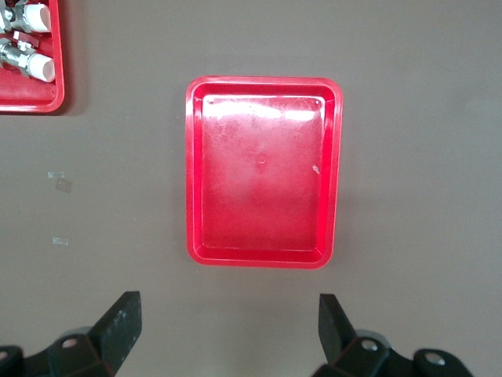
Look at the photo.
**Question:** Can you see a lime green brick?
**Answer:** no

**Question:** I'm aiming for the red tray at (263, 169): left or right from here? Write 'N/A' for anything that's not in the picture.
**Answer:** right

